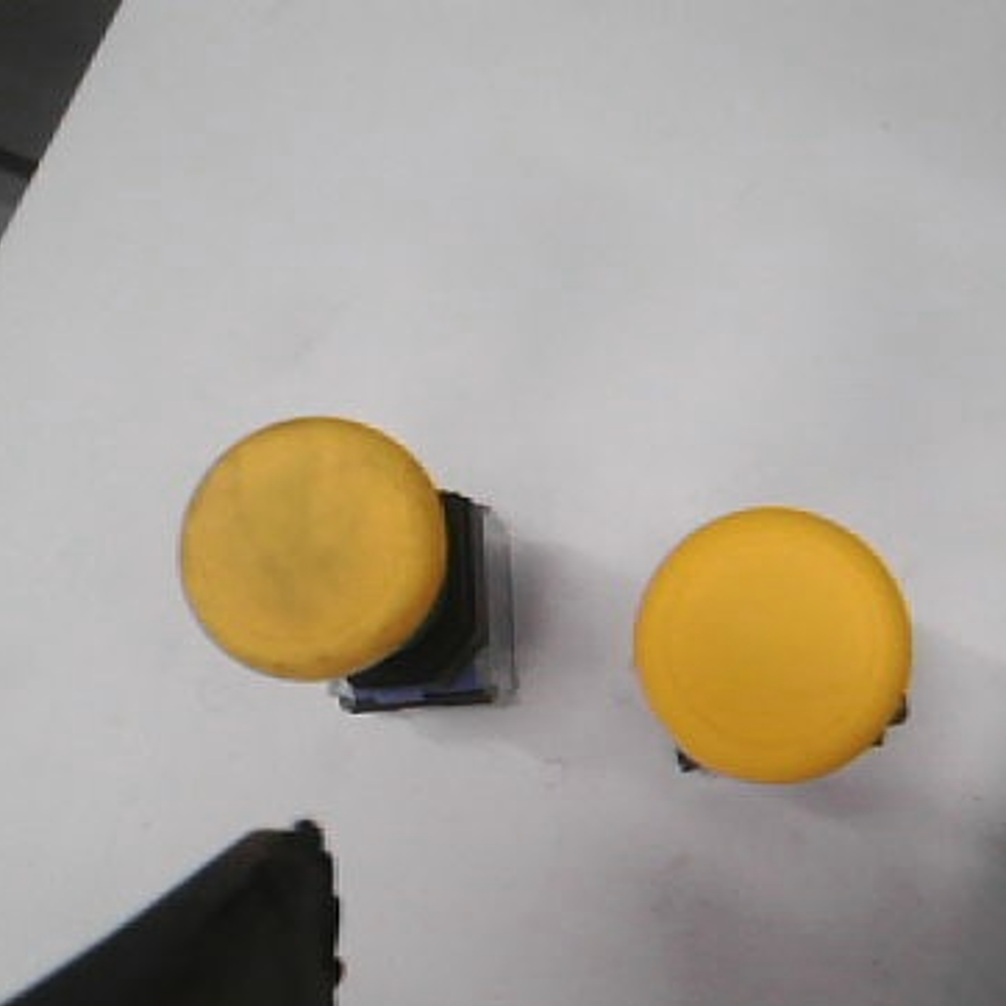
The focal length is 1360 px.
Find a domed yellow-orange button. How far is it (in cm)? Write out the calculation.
Position in the image: (771, 632)
Edge pixels: (635, 646), (910, 646)
Span in the image = 910 − 635 = 275 px
Actual span ≈ 3.8 cm
Depth = focal length × actual span ÷ span in the image = 1360 × 3.8 ÷ 275 = 18.8 cm
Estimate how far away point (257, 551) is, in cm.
19.2
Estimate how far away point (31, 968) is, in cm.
26.0
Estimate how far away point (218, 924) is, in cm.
9.9
